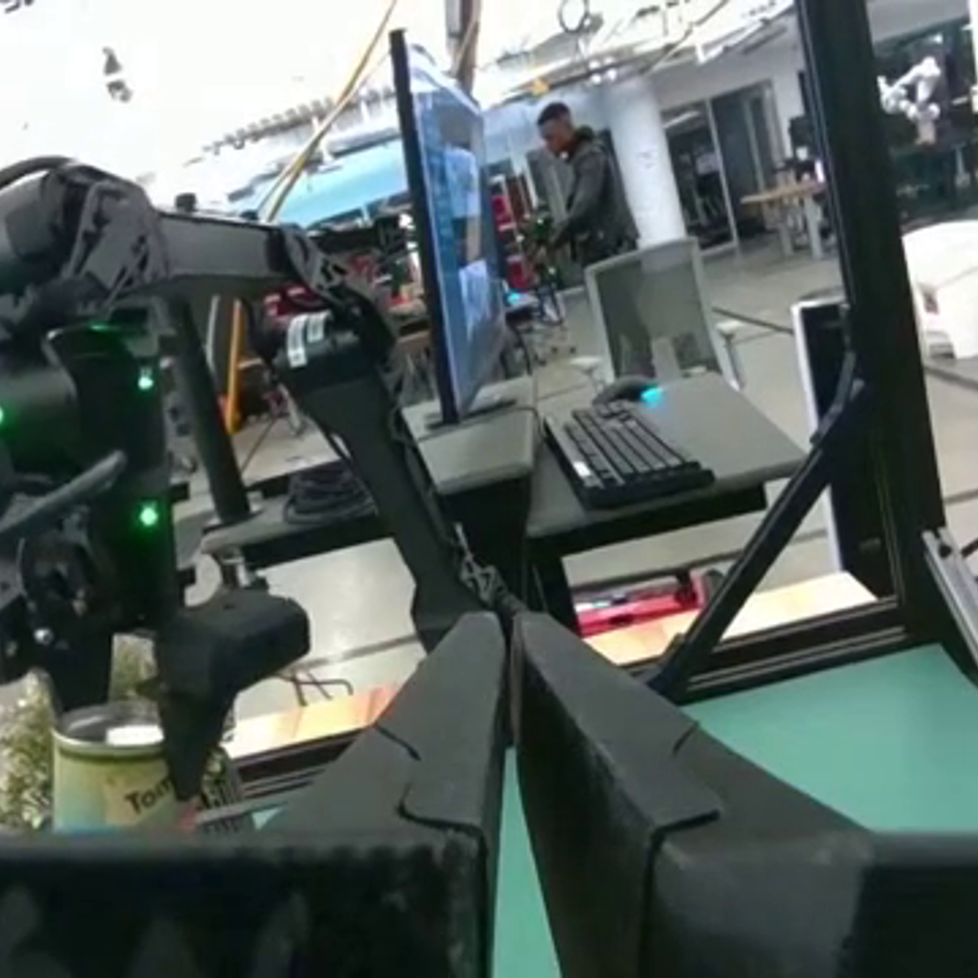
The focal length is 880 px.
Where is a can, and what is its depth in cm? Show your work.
Pixel: (112, 791)
Endpoints: (55, 766), (167, 766)
Size in the image = 167 - 55 = 112 px
Actual size: about 5.4 cm
Depth = focal length * actual size / size in the image = 880 * 5.4 / 112 = 42.4 cm
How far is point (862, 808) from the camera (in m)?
0.576
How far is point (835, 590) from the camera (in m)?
0.846
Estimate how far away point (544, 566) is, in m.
1.200
